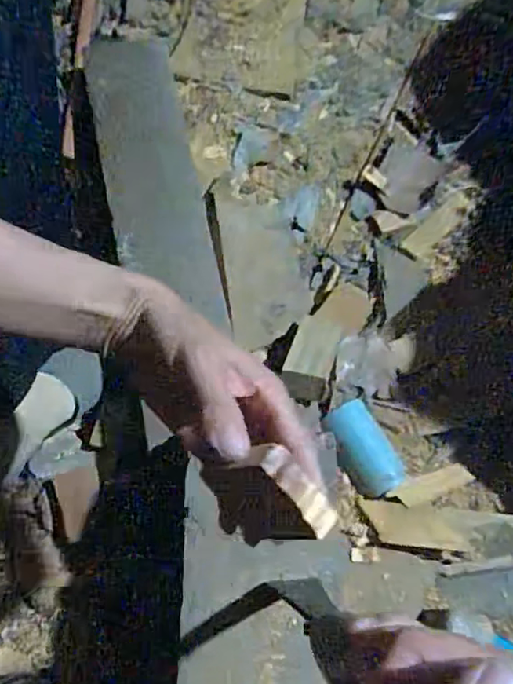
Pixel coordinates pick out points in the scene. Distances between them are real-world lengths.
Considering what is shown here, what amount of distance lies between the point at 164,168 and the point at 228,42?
19.5cm

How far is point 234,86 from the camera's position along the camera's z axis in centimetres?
75.2

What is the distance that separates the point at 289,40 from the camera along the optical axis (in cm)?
79.1

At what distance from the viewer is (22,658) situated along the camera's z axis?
484 mm

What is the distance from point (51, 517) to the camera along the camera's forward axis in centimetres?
53.7

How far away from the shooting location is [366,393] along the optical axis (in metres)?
0.626

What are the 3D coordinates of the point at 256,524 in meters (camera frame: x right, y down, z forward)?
(-0.001, 0.104, 0.310)

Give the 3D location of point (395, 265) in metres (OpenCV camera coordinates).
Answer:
(0.161, -0.079, 0.717)

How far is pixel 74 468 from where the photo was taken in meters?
0.550

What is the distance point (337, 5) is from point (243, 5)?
0.128m

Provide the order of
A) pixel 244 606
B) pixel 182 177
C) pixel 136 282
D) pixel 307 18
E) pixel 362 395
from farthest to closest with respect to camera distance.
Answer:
pixel 307 18, pixel 182 177, pixel 362 395, pixel 244 606, pixel 136 282

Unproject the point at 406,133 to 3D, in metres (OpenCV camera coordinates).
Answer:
(0.183, -0.246, 0.784)

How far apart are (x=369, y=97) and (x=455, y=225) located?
0.194m

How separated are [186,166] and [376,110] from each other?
10.29 inches

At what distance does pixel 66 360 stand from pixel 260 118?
381mm

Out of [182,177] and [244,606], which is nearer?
[244,606]

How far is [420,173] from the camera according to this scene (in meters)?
0.764

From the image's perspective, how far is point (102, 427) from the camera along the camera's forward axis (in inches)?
21.97

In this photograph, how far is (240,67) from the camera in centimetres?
76.0

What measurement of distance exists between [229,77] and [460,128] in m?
0.293

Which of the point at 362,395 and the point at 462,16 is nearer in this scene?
the point at 362,395

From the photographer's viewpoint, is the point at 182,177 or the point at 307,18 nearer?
the point at 182,177

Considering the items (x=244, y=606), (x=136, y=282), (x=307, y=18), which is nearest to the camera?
(x=136, y=282)
